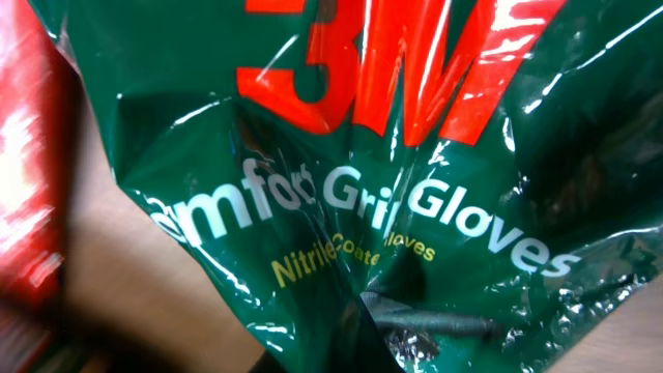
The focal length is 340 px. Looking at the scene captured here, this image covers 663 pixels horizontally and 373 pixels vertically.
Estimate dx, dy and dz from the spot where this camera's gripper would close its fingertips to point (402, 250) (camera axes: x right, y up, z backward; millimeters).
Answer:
(19, 18, 10)

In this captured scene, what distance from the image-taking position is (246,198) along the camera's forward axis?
0.233 feet

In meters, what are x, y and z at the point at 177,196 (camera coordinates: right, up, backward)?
(-0.032, -0.002, -0.070)

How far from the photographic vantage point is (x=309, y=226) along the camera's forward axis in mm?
78

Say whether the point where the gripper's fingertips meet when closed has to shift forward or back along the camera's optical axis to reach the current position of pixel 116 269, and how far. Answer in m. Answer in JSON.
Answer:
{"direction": "forward", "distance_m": 0.019}

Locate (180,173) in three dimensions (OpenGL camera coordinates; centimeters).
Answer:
(-3.2, 0.2, -7.2)

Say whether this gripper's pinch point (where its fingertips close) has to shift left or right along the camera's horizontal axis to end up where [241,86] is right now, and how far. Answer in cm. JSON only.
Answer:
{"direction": "left", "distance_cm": 2.1}

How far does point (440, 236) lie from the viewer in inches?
3.24

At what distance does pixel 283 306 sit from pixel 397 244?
0.034 m

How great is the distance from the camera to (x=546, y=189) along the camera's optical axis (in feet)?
0.274

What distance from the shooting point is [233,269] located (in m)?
0.067

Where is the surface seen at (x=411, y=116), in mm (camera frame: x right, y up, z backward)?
(21, 17, -83)

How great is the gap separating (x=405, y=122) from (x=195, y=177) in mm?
51

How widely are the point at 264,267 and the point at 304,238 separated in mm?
12

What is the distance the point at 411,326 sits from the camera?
3.52 inches

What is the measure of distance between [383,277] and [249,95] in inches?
2.24

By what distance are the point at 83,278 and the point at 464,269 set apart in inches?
4.91

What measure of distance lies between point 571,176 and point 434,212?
36mm

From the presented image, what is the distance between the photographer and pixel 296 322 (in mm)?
65

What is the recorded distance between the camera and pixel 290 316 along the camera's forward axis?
65 millimetres

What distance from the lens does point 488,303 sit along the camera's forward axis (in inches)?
3.39

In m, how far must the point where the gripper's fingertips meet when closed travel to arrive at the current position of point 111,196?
0.072
